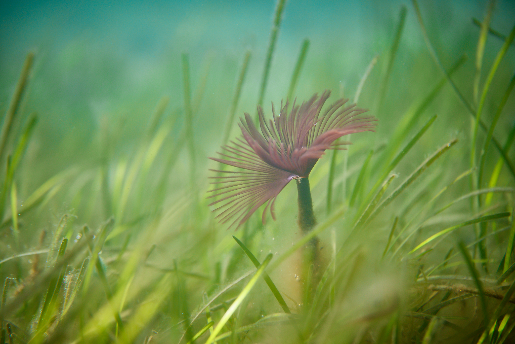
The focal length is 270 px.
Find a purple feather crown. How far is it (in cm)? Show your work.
Location: (279, 153)
Endpoints: (209, 205), (355, 104)
Size in the image = sqrt((355 - 209)^2 + (205 - 104)^2) = 178 px
Real size: about 9.2 cm
Depth = focal length * real size / size in the image = 270 * 9.2 / 178 = 14.0 cm
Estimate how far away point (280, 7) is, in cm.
21.6
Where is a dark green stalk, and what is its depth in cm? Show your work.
Location: (313, 243)
Endpoints: (304, 178), (310, 303)
Size in the image = sqrt((310 - 304)^2 + (303 - 178)^2) = 125 px
Real size: about 6.7 cm
Depth = focal length * real size / size in the image = 270 * 6.7 / 125 = 14.5 cm
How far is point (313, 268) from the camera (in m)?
0.151
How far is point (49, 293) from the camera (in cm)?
15.8
